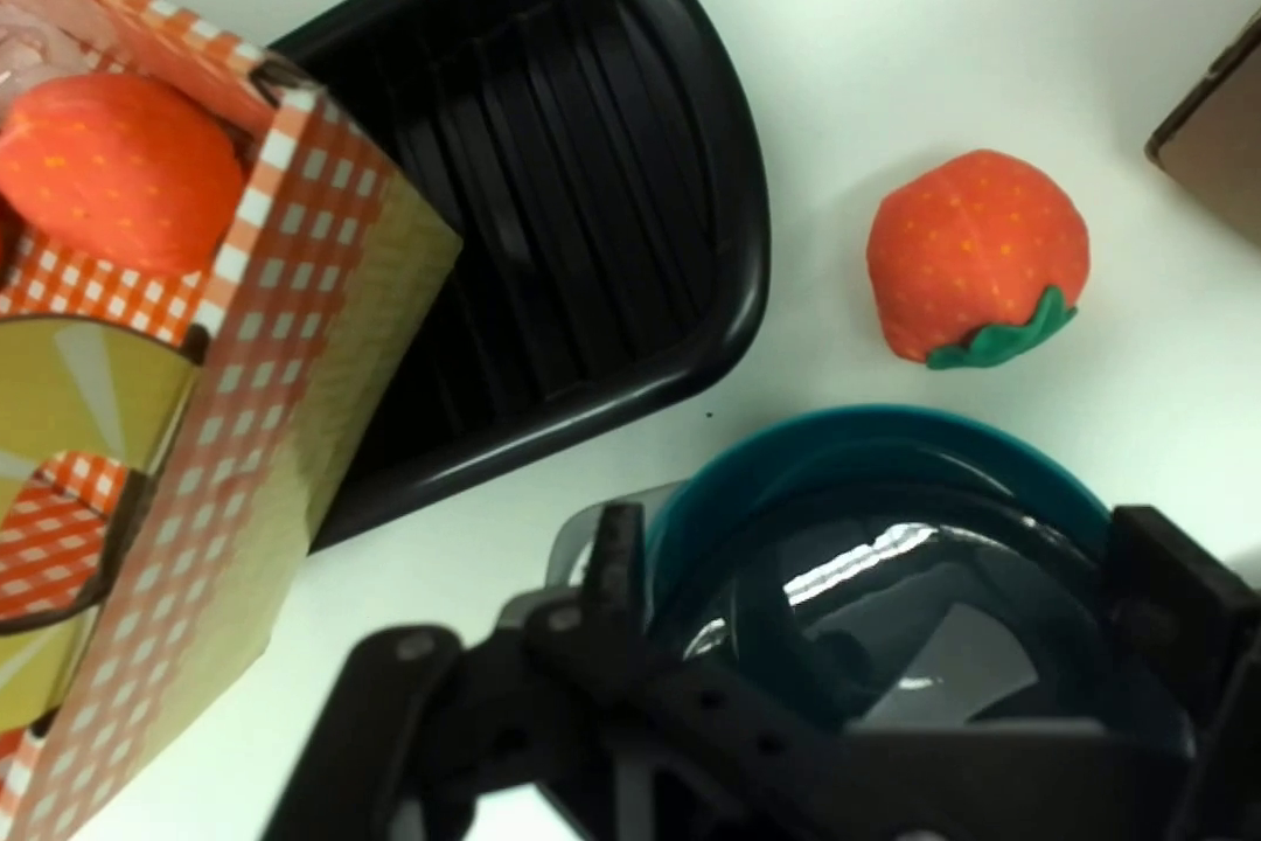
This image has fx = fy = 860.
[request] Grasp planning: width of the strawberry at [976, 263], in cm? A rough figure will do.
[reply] 5cm
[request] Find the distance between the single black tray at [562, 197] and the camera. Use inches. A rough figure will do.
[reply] 11in
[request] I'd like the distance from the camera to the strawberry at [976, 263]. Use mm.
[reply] 204mm
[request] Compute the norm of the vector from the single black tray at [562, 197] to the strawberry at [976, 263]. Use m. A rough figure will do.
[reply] 0.14m
